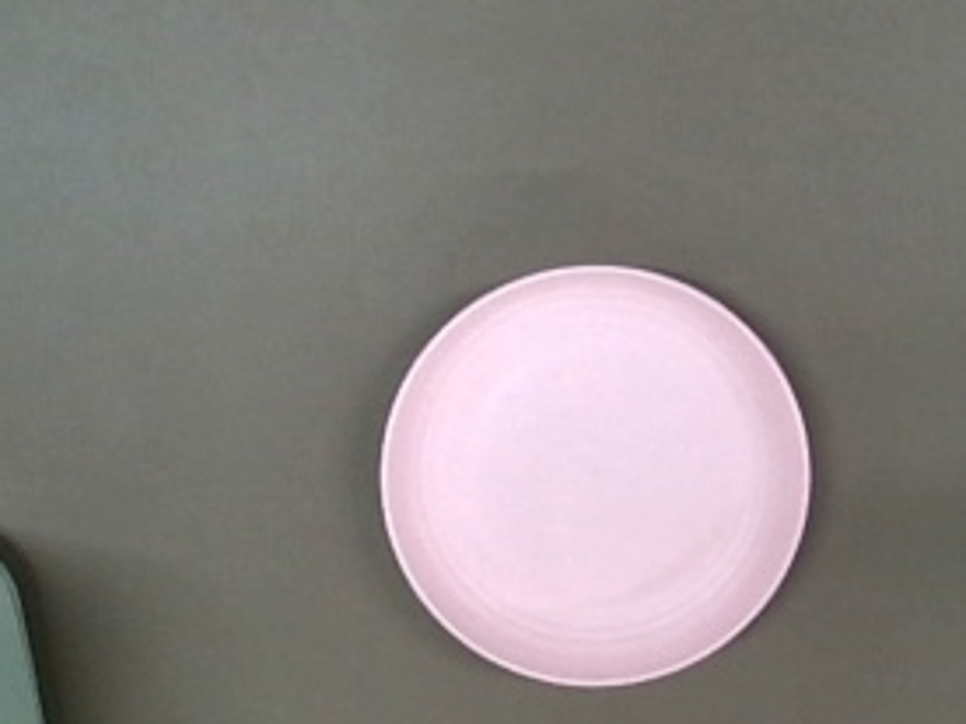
Input: Can you tell how far the pale pink plate is from the camera?
Output: 649 mm
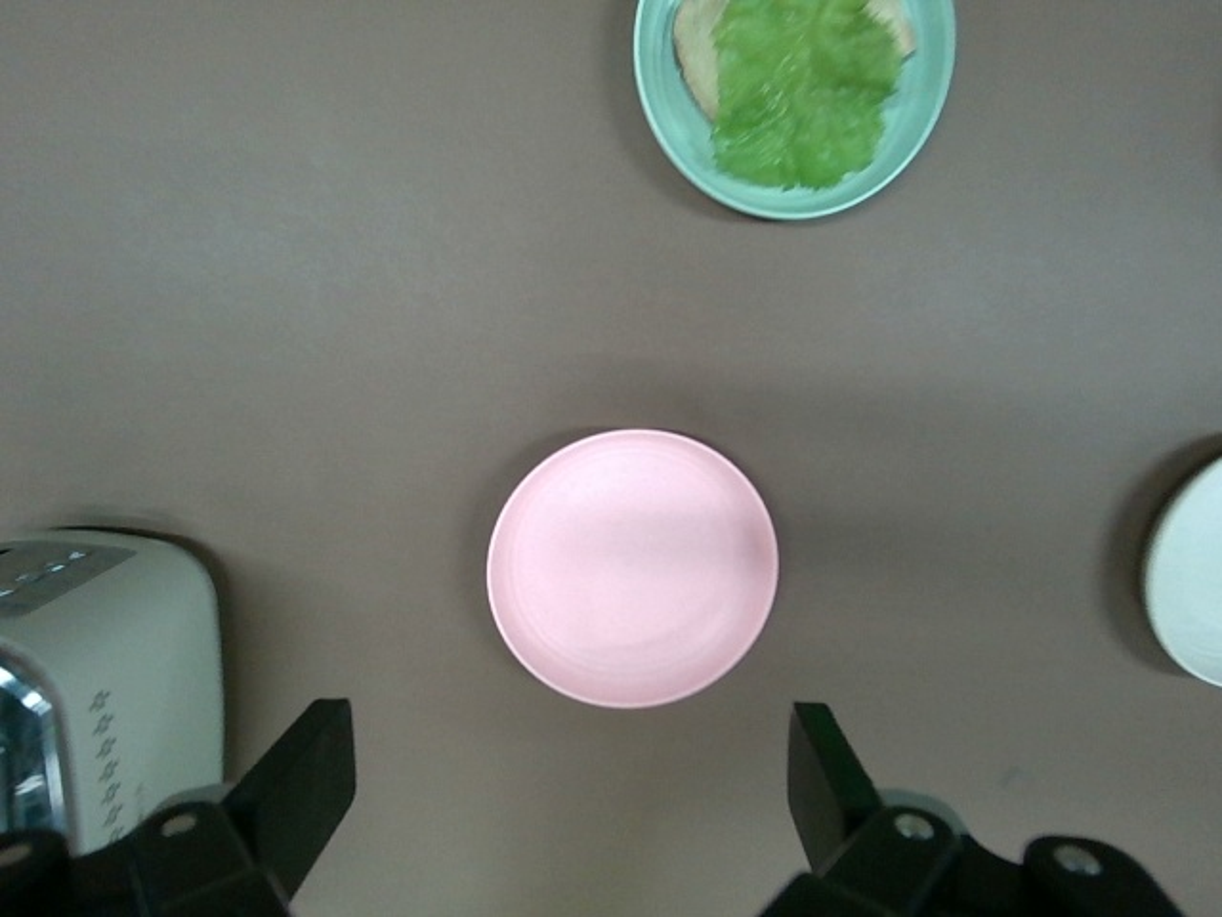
Input: Can you tell how far the toaster is from the camera?
Output: 380 mm
